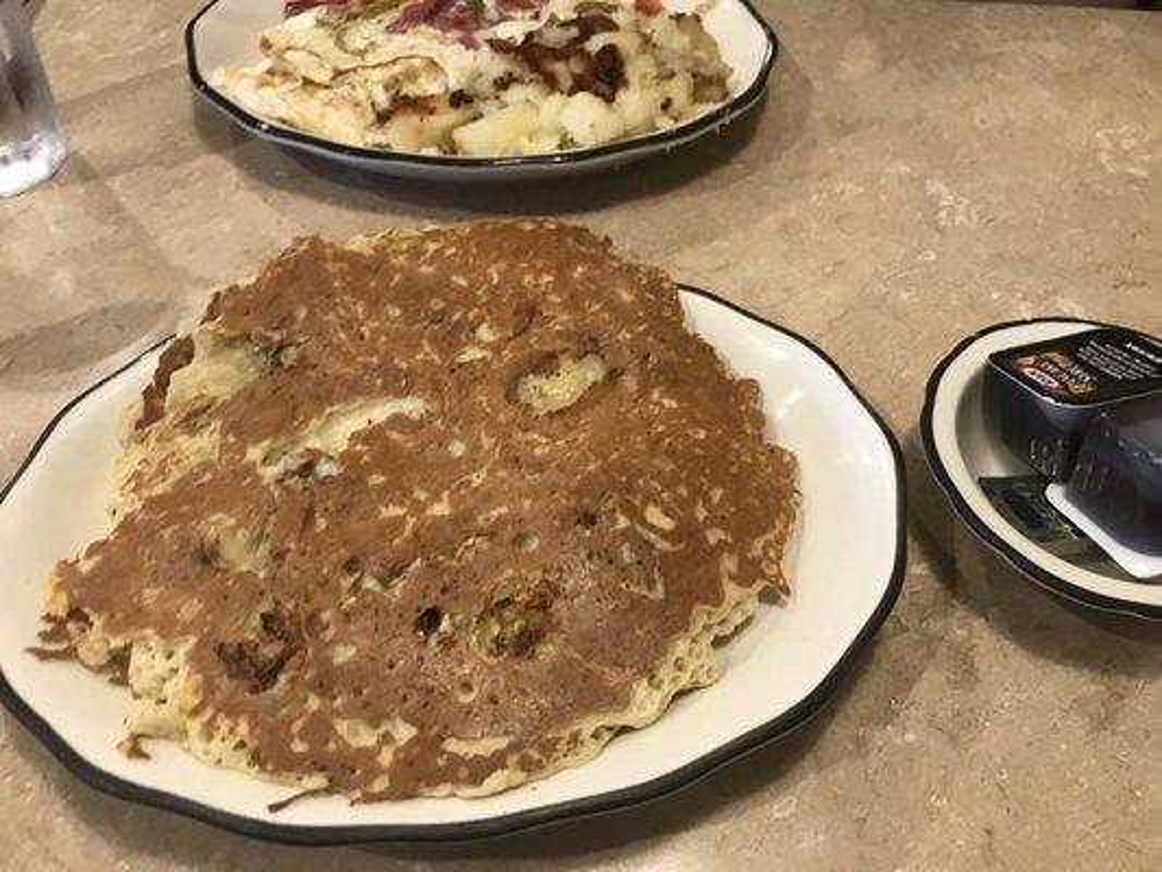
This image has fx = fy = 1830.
Question: How wide is the banana walnut pancake at (430,515) from the gripper's point of view (mm)?
Answer: About 261 mm, judging by the image.

Question: How far is it from the banana walnut pancake at (430,515) over to the white ceramic plate at (993,456) (mm)?
Answer: approx 230 mm

